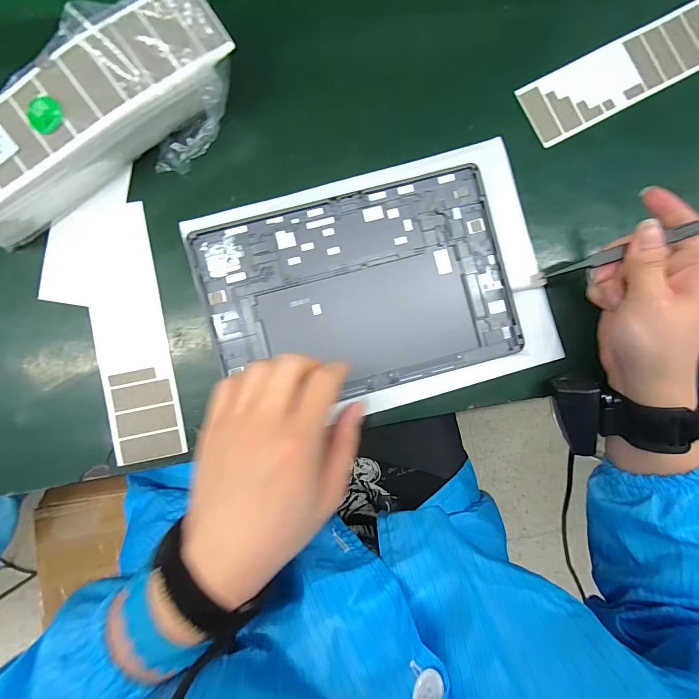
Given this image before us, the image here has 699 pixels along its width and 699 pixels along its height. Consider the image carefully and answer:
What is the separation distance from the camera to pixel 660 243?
247 millimetres

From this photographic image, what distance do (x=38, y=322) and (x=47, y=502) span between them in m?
0.652

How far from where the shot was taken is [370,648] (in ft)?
0.636

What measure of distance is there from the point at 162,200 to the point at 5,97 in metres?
0.108

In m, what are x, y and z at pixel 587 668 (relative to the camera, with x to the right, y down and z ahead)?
(0.117, 0.157, 0.175)

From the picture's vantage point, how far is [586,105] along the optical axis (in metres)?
0.322

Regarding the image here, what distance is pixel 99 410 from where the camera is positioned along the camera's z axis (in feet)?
0.980

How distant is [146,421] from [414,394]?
0.891ft

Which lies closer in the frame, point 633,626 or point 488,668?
point 488,668

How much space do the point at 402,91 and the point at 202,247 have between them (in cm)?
22.3

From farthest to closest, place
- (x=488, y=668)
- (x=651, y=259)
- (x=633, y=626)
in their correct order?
(x=633, y=626) > (x=651, y=259) > (x=488, y=668)

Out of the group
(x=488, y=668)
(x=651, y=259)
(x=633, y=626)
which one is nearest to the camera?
(x=488, y=668)

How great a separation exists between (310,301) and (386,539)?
0.192m

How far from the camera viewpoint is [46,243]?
0.296 meters

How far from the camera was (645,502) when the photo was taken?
27.2 centimetres

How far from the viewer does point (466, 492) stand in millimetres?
428

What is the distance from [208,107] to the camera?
10.75 inches

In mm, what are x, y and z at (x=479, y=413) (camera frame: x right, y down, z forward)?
(376, 186, 1026)

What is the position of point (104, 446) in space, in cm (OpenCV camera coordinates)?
(-20.5, 8.1, 29.7)

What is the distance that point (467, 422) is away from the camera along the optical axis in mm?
1024

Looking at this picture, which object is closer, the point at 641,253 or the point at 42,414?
the point at 641,253

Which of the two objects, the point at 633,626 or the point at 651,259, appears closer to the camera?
the point at 651,259

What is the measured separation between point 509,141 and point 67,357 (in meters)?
0.428
